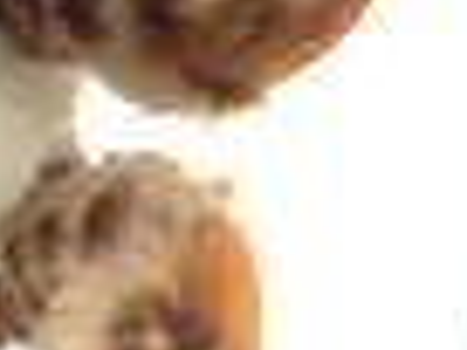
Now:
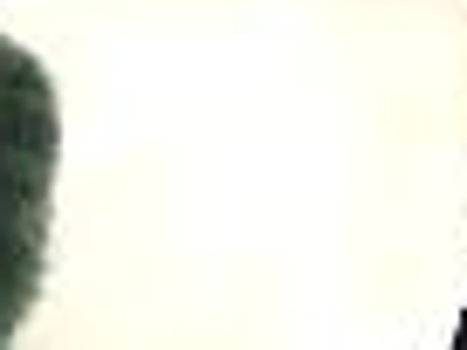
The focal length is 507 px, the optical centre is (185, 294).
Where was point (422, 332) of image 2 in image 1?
out of view
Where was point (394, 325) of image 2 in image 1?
[443, 215]
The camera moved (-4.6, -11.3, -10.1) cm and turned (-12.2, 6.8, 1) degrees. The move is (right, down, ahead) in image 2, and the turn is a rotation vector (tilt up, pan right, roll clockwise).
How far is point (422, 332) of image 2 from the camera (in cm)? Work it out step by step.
Match in image 1: out of view, so can't triangulate
Estimated depth ≈ 34.7 cm
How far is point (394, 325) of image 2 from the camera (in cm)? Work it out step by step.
Match in image 1: (443, 215)
Lens distortion: too large to triangulate
Estimated depth ≈ 33.6 cm
